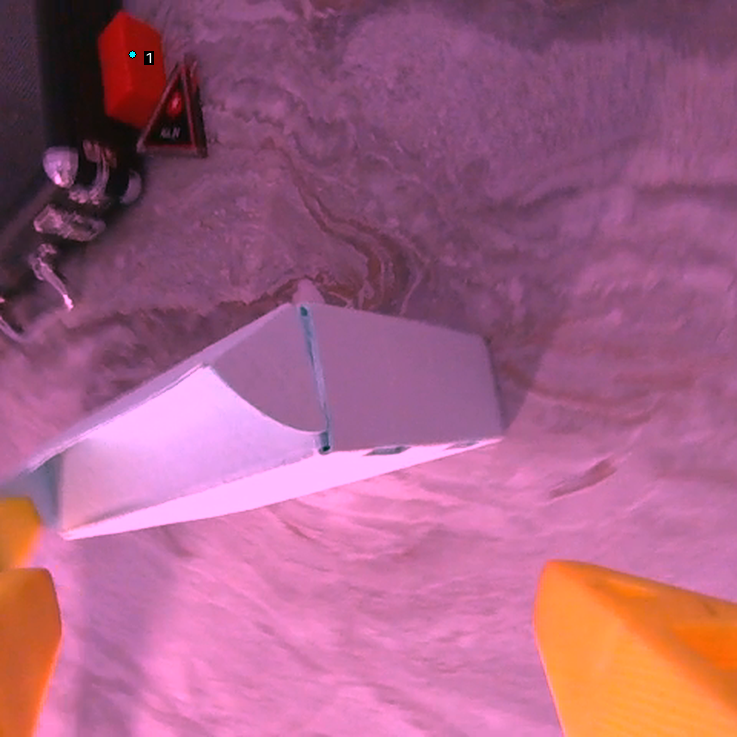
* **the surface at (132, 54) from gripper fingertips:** 37.7 cm
